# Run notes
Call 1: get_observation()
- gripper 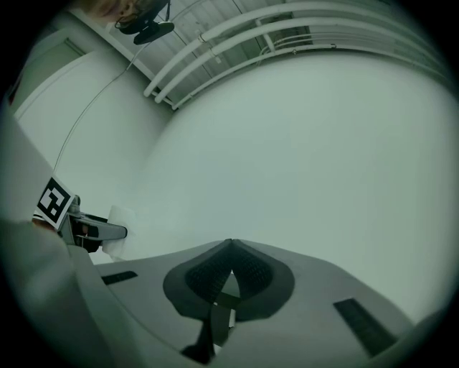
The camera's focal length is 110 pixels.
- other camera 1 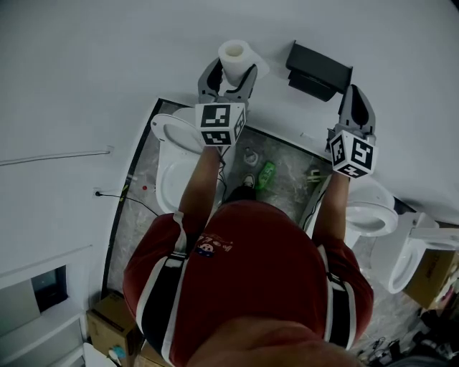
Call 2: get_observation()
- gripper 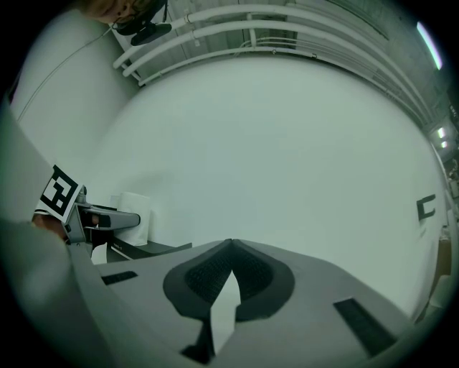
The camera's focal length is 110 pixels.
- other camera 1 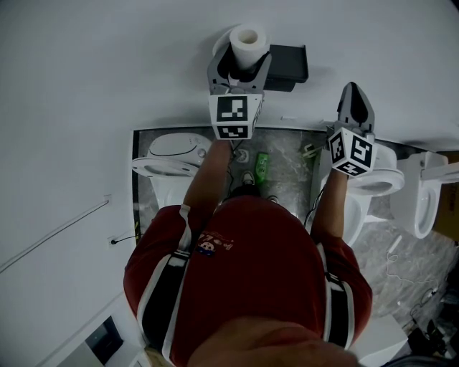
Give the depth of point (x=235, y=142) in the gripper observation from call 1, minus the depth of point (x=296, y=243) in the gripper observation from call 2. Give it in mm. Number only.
186

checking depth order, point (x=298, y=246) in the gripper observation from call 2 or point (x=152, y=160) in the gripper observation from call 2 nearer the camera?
point (x=298, y=246) in the gripper observation from call 2

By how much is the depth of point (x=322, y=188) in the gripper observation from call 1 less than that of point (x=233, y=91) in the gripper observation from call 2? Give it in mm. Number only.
156

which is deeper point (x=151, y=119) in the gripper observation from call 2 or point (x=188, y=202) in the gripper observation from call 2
point (x=151, y=119) in the gripper observation from call 2

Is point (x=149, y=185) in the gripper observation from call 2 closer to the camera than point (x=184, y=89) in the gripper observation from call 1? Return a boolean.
True

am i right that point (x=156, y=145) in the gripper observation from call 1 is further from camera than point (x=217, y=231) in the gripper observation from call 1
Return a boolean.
True

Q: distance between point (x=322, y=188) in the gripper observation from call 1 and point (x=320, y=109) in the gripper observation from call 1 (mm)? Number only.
273

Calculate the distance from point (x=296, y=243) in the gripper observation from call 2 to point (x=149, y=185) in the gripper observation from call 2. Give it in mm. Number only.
378

